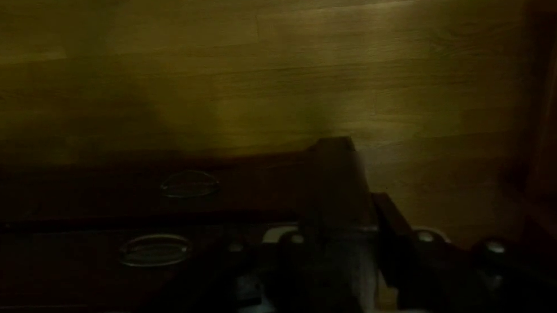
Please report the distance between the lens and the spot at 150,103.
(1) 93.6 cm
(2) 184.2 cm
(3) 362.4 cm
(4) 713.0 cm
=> (1)
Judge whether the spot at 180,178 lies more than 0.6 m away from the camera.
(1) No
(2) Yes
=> (2)
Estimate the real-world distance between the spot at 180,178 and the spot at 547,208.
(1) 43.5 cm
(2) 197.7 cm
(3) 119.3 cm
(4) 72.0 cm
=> (4)
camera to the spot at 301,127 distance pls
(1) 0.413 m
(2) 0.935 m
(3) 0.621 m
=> (2)
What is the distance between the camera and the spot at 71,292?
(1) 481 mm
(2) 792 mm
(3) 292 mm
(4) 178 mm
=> (1)
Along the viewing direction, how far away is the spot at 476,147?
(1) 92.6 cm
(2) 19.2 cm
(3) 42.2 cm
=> (1)
